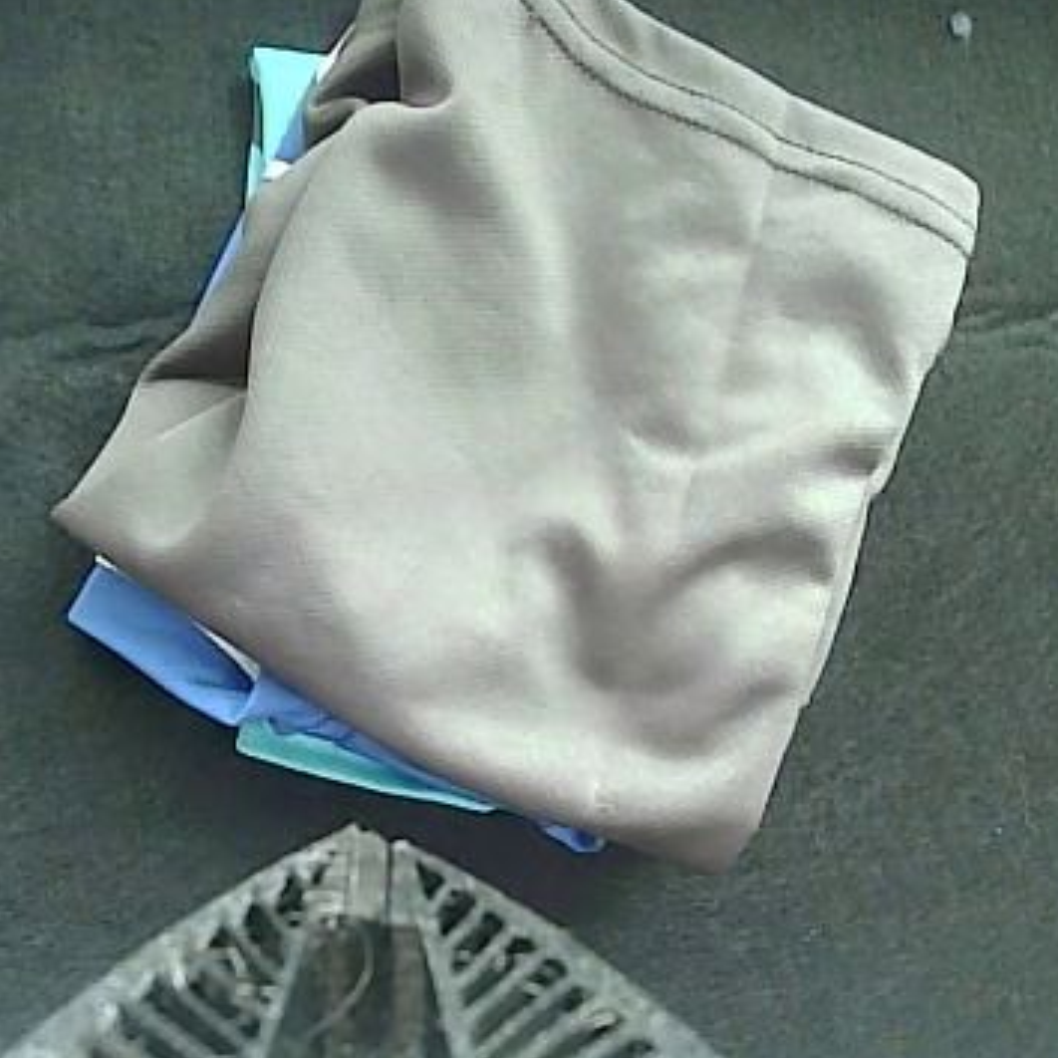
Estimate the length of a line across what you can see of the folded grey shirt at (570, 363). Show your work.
Real size ≈ 17.1 cm
Edges: (370, 734), (733, 64)
Size in the image = √((733 - 370)² + (734 - 64)²) = 762 px
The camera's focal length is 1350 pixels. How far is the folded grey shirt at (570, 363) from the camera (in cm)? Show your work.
Depth = focal length × real size / size in the image = 1350 × 17.1 / 762 = 30.3 cm
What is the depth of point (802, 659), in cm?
29.5
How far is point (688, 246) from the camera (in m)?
0.300
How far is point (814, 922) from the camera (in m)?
0.367
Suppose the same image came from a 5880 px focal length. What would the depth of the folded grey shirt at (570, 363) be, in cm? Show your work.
Depth = focal length × real size / size in the image = 5880 × 17.1 / 762 = 132.0 cm
